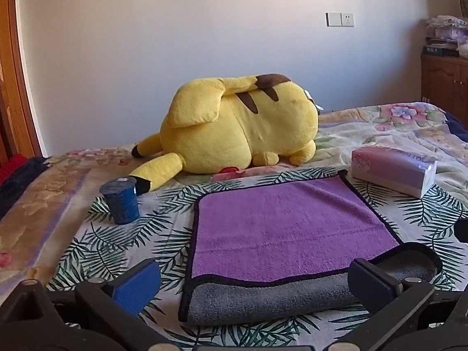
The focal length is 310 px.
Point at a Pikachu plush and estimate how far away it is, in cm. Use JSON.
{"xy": [241, 125], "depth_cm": 66.6}
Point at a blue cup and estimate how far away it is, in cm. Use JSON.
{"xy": [120, 201], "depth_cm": 45.6}
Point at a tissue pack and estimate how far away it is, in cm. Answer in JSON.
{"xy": [392, 170], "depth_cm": 49.3}
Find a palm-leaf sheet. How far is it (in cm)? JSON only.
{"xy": [122, 248], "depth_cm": 41.4}
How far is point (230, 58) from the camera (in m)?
1.510
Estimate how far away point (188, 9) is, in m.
1.360
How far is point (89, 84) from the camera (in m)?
1.443
